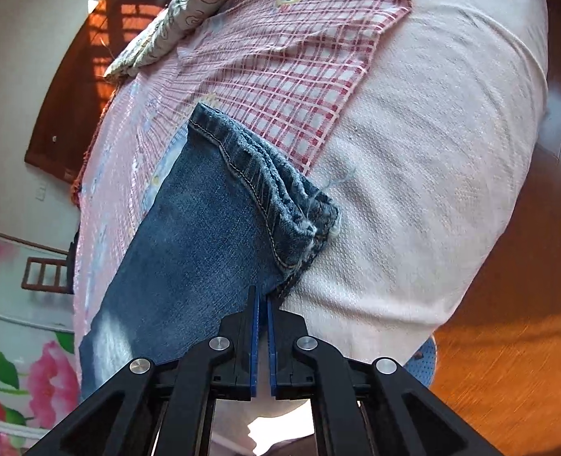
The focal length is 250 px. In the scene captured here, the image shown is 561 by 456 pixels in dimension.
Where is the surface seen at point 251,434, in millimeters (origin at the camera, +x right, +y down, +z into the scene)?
(-15, 122, 113)

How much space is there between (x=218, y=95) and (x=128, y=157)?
14.66 inches

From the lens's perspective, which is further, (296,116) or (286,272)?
(296,116)

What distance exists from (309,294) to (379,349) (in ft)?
0.13

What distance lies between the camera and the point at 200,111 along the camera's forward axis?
0.530 ft

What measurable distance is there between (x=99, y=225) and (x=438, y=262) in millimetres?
686

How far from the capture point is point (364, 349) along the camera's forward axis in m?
0.09

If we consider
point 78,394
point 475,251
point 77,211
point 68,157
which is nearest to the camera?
point 475,251

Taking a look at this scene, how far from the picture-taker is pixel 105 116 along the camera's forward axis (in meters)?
1.11

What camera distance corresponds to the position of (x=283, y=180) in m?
0.12

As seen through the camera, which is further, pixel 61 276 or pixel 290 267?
pixel 61 276

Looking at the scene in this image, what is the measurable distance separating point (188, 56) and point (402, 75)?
377mm

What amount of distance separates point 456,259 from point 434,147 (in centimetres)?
4.7

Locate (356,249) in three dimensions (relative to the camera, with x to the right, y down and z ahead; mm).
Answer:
(32, 9, 103)

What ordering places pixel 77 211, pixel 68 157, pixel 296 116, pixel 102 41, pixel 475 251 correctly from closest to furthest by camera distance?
pixel 475 251 < pixel 296 116 < pixel 102 41 < pixel 68 157 < pixel 77 211

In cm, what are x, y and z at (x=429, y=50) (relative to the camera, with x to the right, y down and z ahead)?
(7.9, -9.2, 9.1)

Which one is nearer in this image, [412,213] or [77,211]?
[412,213]

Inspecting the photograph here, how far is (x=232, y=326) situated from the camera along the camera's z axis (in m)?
0.09

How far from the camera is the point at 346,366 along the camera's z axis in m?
0.06

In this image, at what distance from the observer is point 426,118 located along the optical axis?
9.2 centimetres

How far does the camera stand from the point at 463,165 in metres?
0.08

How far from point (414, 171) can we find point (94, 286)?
23.16 inches

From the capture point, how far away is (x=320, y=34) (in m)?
0.13
